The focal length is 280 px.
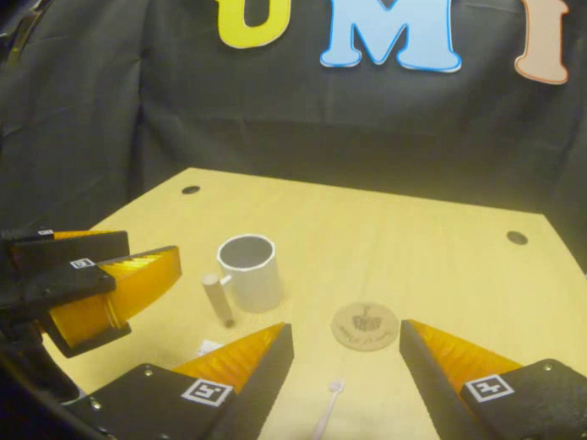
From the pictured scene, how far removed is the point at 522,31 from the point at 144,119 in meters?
1.30

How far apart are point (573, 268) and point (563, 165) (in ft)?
0.98

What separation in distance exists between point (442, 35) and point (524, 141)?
13.66 inches

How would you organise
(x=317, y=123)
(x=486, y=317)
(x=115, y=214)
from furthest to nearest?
1. (x=317, y=123)
2. (x=115, y=214)
3. (x=486, y=317)

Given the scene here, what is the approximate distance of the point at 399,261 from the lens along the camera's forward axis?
422mm

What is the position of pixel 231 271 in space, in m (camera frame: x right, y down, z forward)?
(-0.069, 0.064, 0.291)

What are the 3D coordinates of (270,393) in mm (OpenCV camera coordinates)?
(-15, 88, 99)

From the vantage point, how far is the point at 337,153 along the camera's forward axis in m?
0.71

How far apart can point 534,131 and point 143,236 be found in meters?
0.90

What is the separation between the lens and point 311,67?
24.00 inches

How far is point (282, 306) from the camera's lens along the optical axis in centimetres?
35.1

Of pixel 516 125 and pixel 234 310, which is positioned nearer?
pixel 234 310

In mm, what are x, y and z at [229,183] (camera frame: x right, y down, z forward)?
(-181, -110, 735)

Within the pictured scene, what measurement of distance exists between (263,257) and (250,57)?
670mm

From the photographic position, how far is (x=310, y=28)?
549 millimetres

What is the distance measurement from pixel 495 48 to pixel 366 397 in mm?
743

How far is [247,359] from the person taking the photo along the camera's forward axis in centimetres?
10.8

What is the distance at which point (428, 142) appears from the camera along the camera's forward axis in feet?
1.86

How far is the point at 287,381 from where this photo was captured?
248 millimetres

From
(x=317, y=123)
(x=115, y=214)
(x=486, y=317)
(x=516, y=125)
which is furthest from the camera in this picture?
(x=317, y=123)

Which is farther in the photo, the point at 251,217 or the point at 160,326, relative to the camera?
the point at 251,217

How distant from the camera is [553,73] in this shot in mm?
295

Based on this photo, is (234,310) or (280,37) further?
(280,37)
